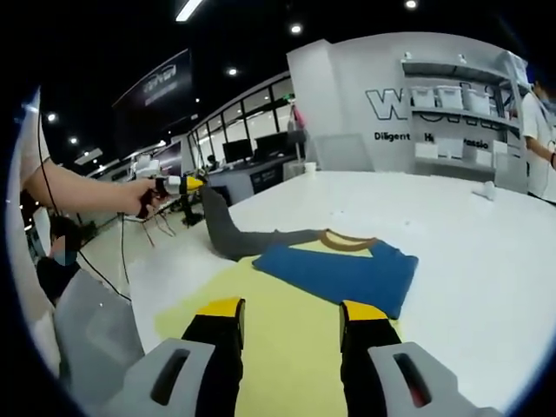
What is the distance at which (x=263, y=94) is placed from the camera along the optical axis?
3.49 meters

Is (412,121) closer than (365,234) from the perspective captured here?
No

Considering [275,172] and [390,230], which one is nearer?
[390,230]

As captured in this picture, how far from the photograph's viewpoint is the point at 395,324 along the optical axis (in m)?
0.19

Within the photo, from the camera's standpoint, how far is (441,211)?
42.4cm

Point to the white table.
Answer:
(470, 252)

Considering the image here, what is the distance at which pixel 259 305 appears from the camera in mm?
280

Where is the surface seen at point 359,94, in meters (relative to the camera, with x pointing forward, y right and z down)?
(2.037, 0.997, -1.744)

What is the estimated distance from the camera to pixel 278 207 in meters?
0.70

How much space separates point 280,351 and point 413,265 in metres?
0.27

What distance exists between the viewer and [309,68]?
2.05 meters

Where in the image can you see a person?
(541, 139)

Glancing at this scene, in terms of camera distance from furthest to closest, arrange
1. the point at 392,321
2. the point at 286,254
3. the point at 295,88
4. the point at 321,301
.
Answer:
the point at 295,88 > the point at 286,254 > the point at 321,301 > the point at 392,321

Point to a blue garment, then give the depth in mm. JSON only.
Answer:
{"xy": [347, 270], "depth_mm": 316}

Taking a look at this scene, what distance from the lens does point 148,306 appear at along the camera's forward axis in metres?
0.29

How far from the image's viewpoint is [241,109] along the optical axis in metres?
4.04

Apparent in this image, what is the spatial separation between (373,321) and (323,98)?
2.79 meters

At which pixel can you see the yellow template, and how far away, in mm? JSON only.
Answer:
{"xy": [286, 347], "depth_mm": 201}

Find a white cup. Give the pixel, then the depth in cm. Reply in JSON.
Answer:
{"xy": [311, 167], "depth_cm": 103.6}

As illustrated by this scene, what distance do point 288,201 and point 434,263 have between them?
57.4 cm

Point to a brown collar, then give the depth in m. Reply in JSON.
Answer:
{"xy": [347, 240], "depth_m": 0.406}

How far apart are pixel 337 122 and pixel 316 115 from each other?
345mm

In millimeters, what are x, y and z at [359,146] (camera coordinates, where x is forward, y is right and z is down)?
(1284, 549, -555)
